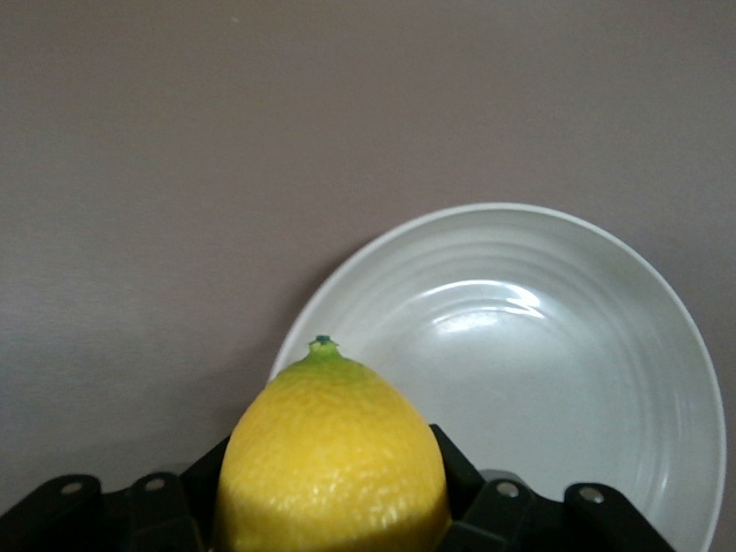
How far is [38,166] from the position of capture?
179 millimetres

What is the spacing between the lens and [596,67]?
0.733 ft

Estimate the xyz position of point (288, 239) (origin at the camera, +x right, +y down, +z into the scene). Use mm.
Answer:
(-36, -18, 193)

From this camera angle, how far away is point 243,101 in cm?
19.4

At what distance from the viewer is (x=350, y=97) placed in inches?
7.93

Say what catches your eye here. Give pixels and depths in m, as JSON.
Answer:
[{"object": "lemon", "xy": [331, 461], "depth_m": 0.097}, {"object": "beige plate", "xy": [598, 381], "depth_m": 0.199}]

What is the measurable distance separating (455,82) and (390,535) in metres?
0.192

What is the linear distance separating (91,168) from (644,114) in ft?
0.859

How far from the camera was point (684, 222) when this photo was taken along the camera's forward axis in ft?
0.741

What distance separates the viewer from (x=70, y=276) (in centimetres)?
17.8

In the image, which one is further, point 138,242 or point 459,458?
point 138,242

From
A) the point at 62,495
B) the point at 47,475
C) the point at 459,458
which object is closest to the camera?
the point at 62,495

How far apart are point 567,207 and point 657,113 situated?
7.4 centimetres

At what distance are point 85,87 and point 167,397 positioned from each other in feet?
0.435

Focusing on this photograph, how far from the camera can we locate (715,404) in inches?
7.43

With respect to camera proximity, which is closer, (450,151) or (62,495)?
(62,495)

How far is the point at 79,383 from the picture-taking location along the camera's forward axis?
17.6cm

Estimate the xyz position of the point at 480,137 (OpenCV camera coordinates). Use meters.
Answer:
(0.051, -0.068, 0.210)
